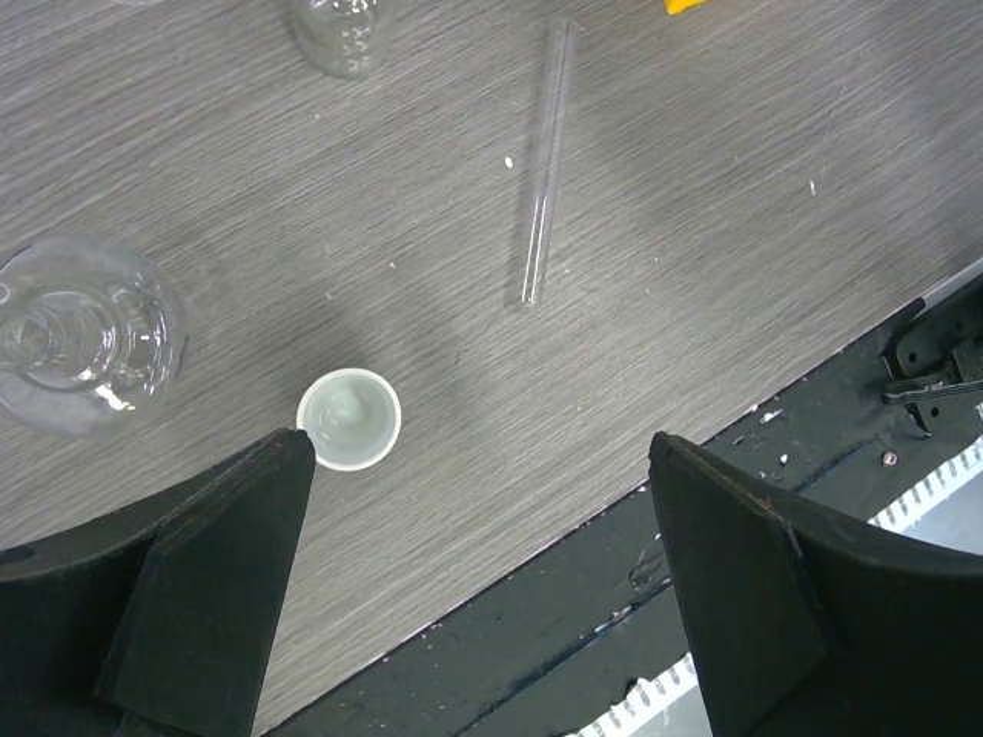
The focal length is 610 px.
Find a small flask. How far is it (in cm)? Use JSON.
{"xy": [343, 34], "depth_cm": 27.9}
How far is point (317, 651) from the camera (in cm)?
30.6
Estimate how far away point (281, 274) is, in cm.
28.9
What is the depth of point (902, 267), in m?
0.374
